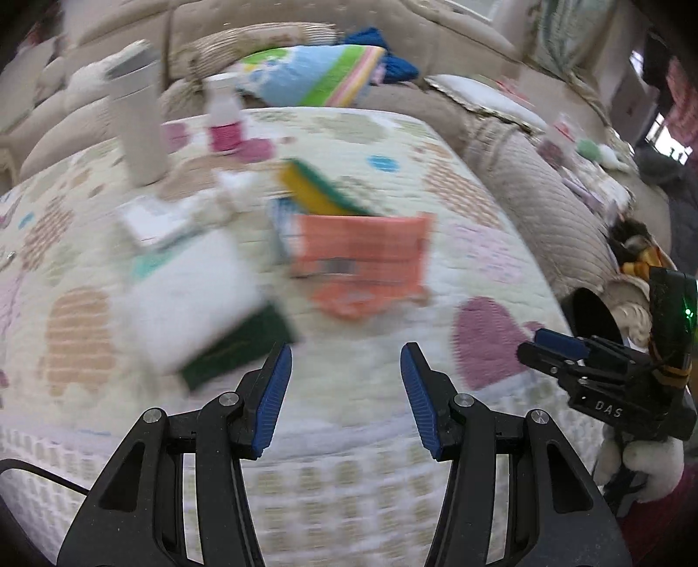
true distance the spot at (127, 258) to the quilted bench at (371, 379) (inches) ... 9.7
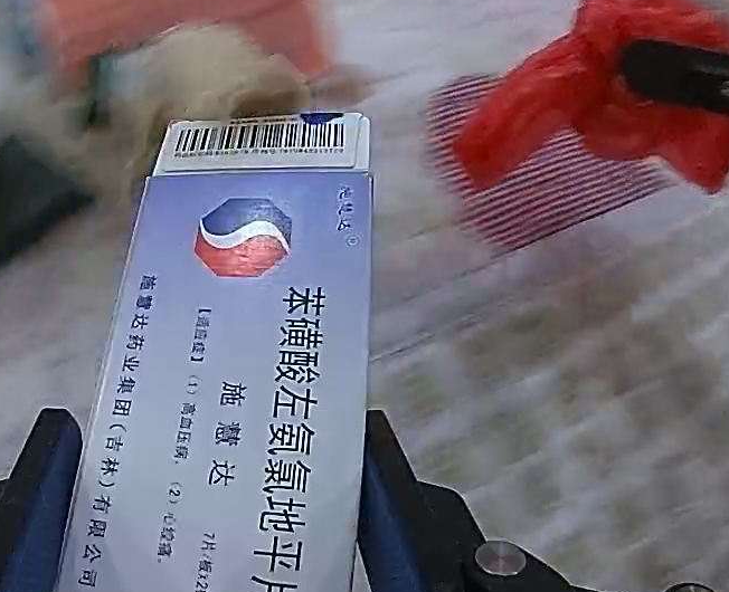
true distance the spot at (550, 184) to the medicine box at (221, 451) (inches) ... 8.3
